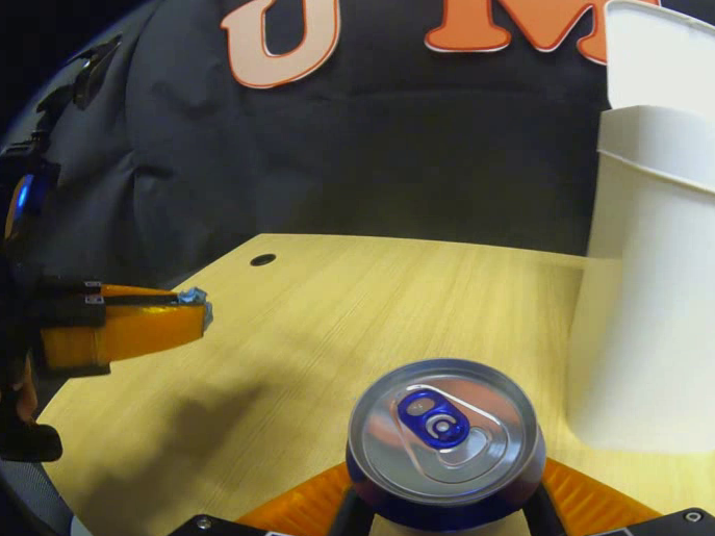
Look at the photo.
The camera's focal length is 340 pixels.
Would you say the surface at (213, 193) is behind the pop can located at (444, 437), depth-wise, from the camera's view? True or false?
true

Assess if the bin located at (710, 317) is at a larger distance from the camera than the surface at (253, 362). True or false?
false

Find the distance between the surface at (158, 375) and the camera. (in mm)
Roughly 392 millimetres from the viewpoint.

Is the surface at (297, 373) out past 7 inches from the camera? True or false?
true

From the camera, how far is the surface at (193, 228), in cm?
The depth is 82.7 centimetres.

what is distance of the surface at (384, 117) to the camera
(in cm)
55.0 centimetres from the camera.

